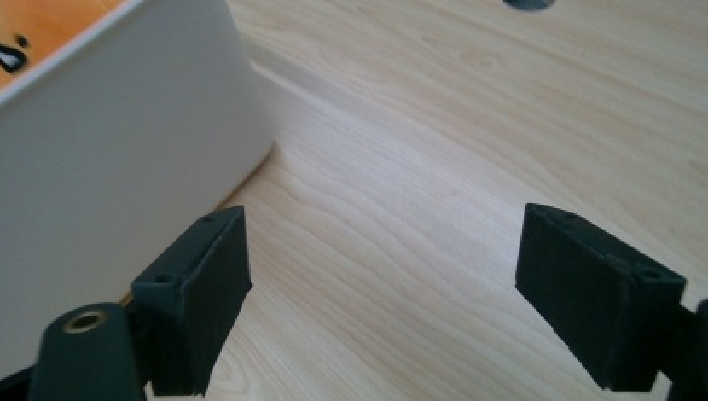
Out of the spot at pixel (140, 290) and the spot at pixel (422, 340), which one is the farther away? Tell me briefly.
Farther: the spot at pixel (422, 340)
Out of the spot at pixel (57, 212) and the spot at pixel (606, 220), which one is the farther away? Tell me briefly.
Farther: the spot at pixel (606, 220)
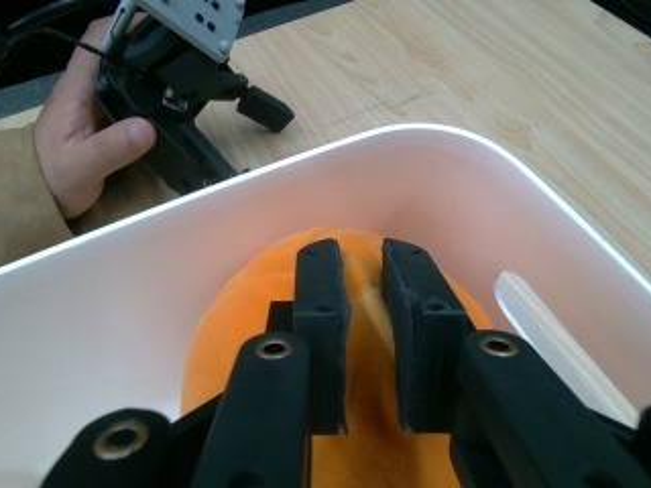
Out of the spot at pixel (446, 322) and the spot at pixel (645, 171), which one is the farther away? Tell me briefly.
Farther: the spot at pixel (645, 171)
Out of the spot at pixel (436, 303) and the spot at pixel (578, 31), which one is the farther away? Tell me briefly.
Farther: the spot at pixel (578, 31)
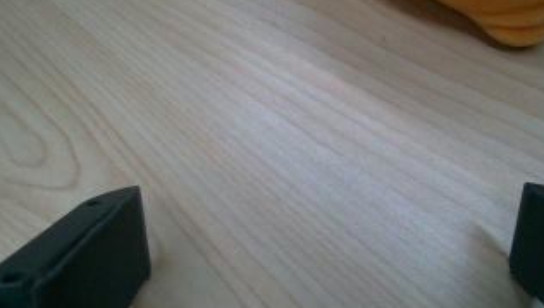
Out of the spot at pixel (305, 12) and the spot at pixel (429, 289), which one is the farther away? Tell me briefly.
Farther: the spot at pixel (305, 12)
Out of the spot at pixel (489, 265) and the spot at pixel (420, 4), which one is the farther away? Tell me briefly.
Farther: the spot at pixel (420, 4)
